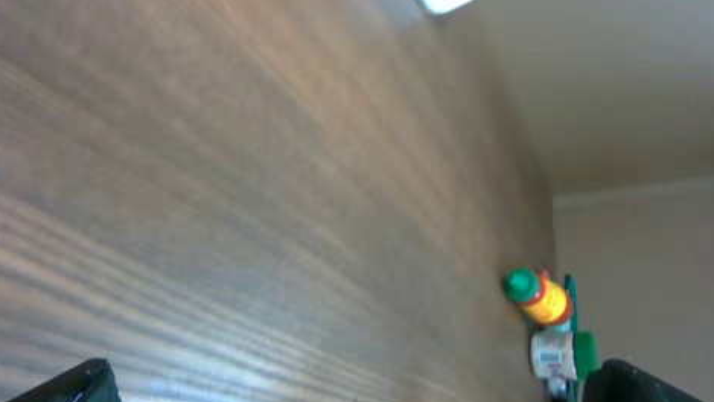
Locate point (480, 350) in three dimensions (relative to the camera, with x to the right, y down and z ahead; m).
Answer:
(0.129, 0.157, 0.512)

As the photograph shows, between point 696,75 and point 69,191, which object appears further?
point 696,75

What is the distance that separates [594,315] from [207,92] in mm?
931

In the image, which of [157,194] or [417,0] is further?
[417,0]

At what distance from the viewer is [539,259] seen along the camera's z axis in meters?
0.851

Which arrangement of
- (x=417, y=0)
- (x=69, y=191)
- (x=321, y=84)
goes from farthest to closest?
1. (x=417, y=0)
2. (x=321, y=84)
3. (x=69, y=191)

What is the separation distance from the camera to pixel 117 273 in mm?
175

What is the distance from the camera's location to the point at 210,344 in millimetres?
207

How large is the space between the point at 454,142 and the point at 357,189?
0.738 feet

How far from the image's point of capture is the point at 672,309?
0.889 meters

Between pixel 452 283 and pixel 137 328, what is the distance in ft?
1.112

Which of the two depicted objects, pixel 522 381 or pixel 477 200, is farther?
pixel 522 381

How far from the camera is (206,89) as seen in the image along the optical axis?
0.225 meters

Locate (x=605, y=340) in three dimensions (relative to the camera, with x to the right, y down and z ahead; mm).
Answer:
(467, 262, 917)

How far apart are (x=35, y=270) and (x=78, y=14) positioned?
91 mm

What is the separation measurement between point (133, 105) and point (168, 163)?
0.026m

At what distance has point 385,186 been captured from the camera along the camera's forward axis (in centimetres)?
37.2

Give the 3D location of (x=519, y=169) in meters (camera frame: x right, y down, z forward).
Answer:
(0.265, -0.051, 0.804)

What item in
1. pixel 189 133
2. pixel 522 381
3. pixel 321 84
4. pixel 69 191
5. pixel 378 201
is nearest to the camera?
pixel 69 191

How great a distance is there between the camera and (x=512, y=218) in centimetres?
70.9

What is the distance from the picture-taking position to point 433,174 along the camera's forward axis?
458 millimetres

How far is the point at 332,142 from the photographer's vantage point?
313mm

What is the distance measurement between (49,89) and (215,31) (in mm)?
91
